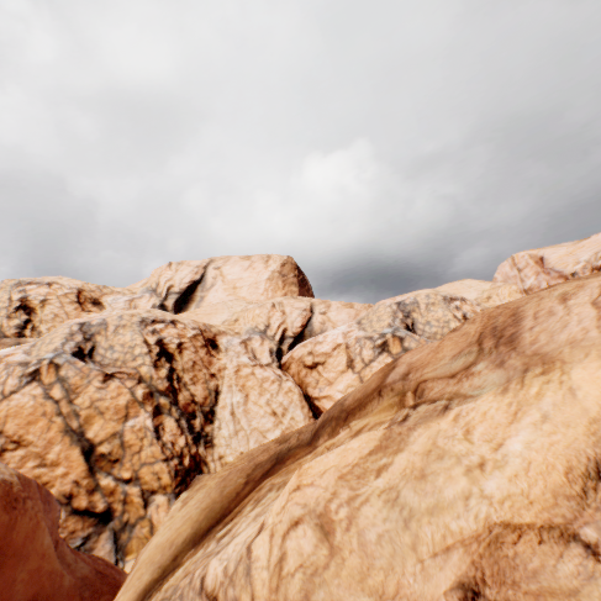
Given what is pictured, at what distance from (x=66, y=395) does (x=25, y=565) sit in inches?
841

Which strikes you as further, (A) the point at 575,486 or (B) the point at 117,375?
(B) the point at 117,375

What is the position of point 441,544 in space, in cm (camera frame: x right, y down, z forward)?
(157, 273, 419)

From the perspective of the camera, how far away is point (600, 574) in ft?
12.7

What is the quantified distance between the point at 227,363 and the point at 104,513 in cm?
1425

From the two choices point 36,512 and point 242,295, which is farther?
point 242,295

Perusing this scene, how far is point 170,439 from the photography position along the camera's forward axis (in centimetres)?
2869

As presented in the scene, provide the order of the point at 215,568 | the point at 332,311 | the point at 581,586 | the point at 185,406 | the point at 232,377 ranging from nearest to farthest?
the point at 581,586, the point at 215,568, the point at 185,406, the point at 232,377, the point at 332,311

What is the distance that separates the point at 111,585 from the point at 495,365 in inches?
476

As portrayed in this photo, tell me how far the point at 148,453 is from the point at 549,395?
28193 millimetres

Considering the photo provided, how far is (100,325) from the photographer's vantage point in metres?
31.9

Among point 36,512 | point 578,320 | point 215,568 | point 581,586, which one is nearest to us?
point 581,586

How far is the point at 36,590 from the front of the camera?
9079 millimetres

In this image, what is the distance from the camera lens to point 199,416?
31.6 meters

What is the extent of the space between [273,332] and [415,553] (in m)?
37.5

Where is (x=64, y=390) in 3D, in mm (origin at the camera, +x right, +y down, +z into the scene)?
(-16009, 6292, 28010)

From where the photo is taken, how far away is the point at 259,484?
8.73 meters

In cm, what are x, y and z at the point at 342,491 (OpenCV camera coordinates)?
(53, 239, 479)

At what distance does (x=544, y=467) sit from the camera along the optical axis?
13.9 feet

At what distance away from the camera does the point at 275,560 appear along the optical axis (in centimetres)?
467

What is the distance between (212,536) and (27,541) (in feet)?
15.9

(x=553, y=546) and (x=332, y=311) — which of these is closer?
(x=553, y=546)

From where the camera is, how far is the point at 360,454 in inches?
203
